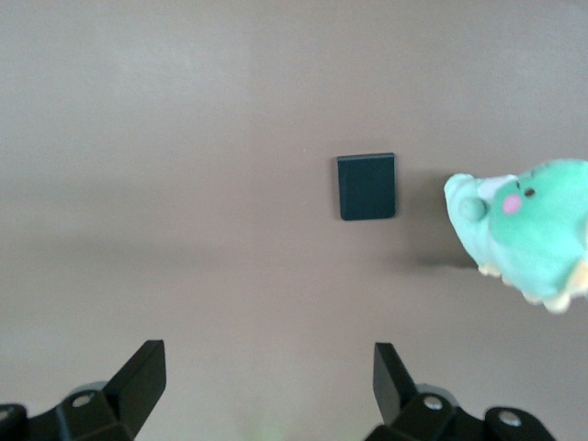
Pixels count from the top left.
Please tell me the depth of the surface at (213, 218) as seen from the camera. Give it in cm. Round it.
50 centimetres, roughly.

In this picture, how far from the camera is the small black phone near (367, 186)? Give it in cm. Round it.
About 46 centimetres.

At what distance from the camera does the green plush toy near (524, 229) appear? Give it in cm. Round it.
30 centimetres or so.

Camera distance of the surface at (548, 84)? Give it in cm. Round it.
41 centimetres, roughly.

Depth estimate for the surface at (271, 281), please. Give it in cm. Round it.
Around 52 centimetres.

